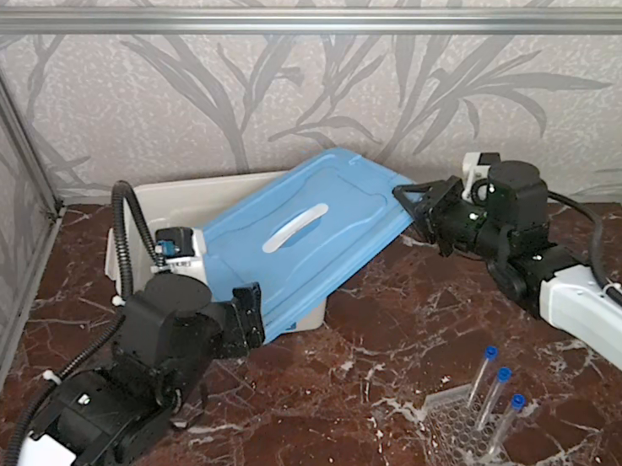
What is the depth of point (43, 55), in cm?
102.4
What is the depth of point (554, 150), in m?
1.204
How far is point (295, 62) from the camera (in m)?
1.052
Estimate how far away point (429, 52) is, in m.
1.038
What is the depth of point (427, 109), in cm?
112.8
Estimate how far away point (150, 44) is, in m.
1.019
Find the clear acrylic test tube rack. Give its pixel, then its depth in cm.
(478, 457), 90.2 cm
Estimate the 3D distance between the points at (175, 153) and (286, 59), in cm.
29.6
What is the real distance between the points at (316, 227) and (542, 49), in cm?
50.8
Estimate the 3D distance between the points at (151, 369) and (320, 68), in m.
0.699
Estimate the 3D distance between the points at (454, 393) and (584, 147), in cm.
57.8
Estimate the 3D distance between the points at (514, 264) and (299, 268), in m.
0.291
